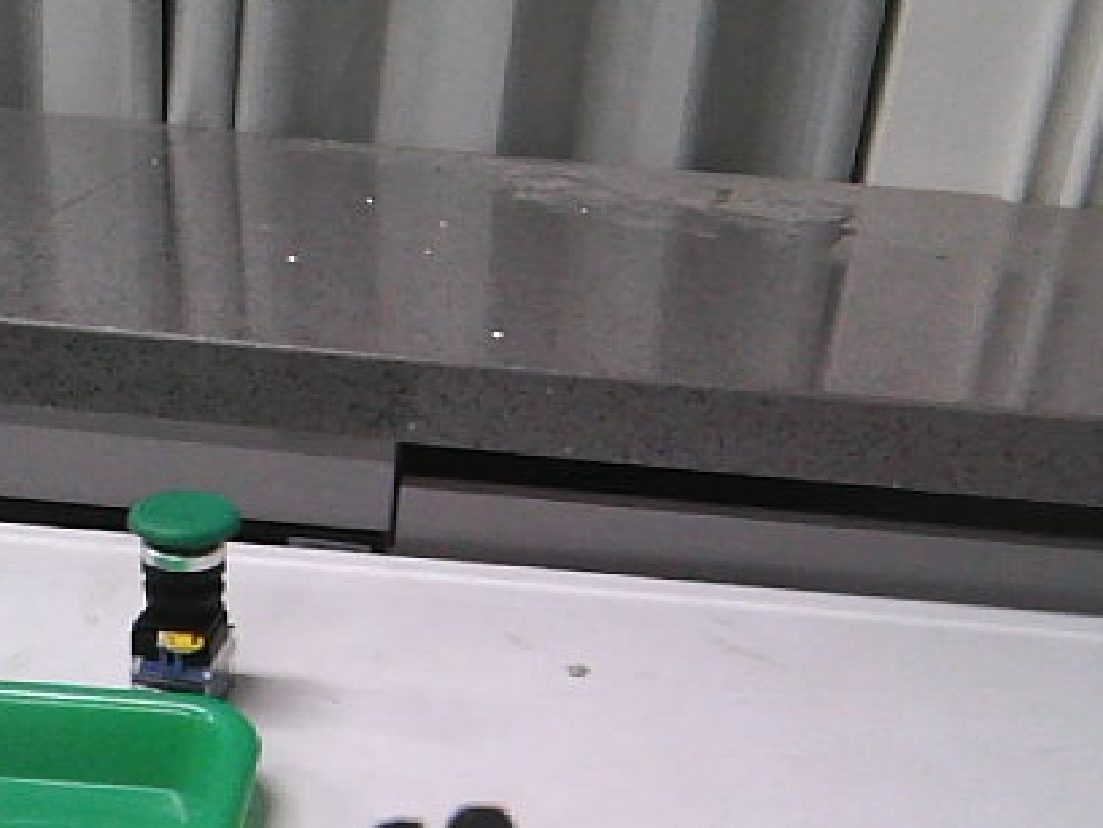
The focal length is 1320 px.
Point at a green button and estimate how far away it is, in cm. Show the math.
Pixel: (173, 519)
Edge pixels: (130, 521), (238, 521)
Span in pixels = 238 - 130 = 108 px
True span ≈ 3.7 cm
Distance = focal length * true span / span in pixels = 1320 * 3.7 / 108 = 45.2 cm
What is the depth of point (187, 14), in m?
1.11
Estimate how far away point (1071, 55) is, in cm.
111.5
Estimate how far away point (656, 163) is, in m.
1.17
